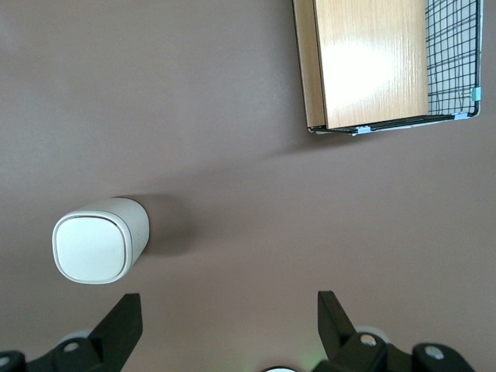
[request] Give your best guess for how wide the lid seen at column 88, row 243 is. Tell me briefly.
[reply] The lid seen at column 88, row 243 is approximately 12.2 centimeters in width.
